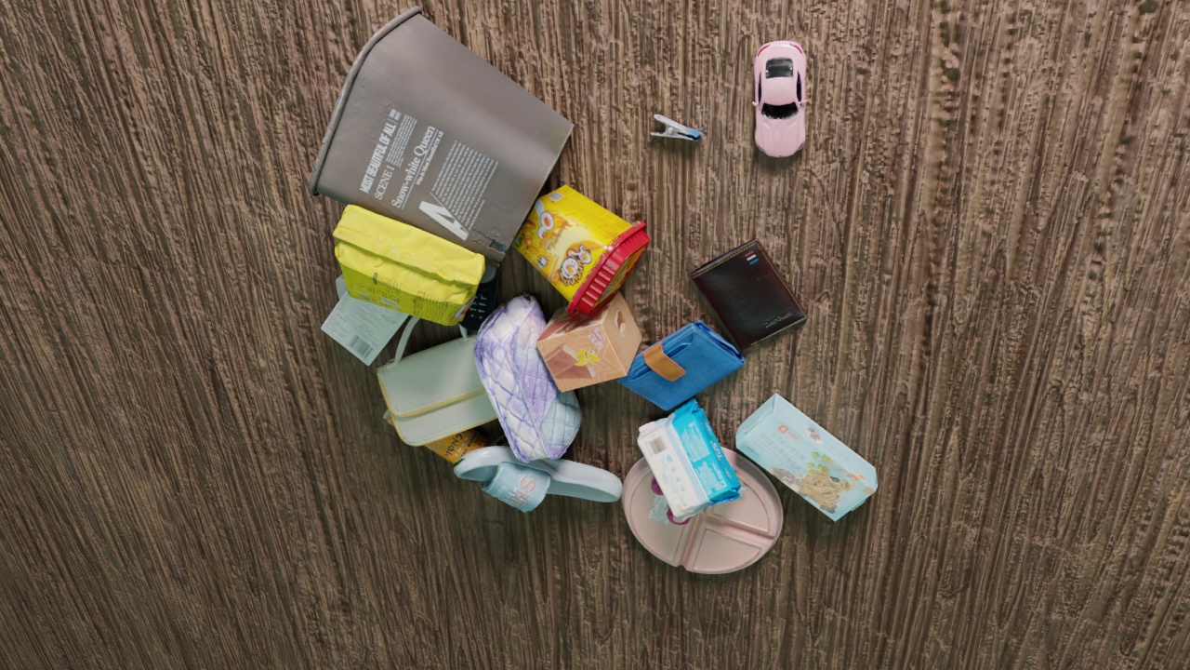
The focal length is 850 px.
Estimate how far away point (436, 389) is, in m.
1.109
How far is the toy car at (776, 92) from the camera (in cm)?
89.4
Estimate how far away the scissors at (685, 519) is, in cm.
115.4
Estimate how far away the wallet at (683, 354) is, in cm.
107.1
